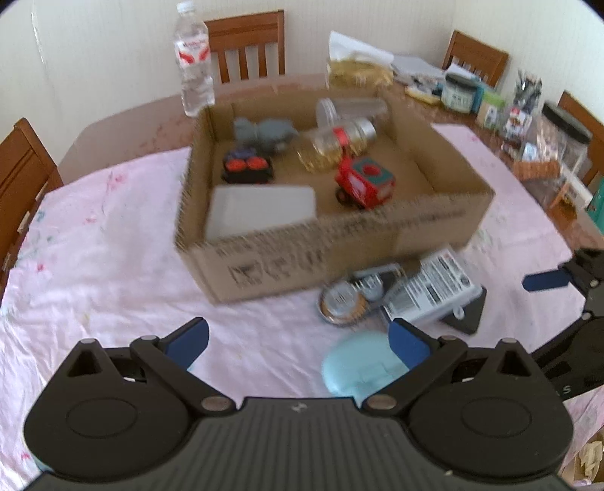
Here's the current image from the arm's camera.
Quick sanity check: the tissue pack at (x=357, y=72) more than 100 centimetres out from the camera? No.
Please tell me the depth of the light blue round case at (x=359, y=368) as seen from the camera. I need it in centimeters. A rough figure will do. 17
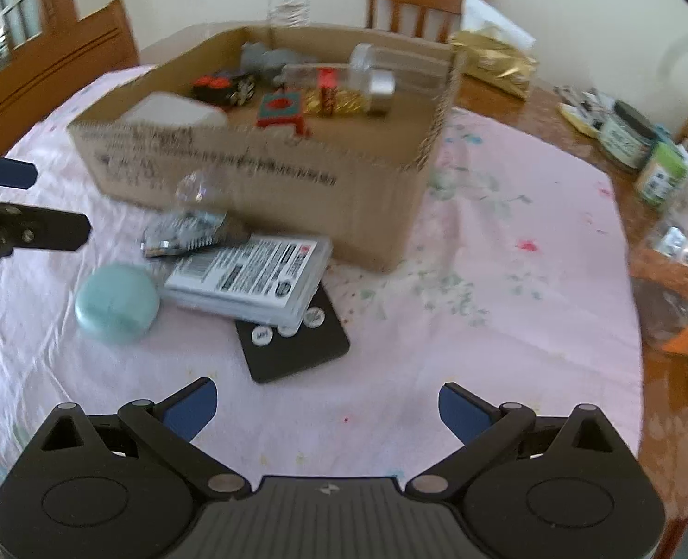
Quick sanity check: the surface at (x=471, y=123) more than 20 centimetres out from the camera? Yes.
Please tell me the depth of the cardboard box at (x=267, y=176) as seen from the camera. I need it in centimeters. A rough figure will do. 16
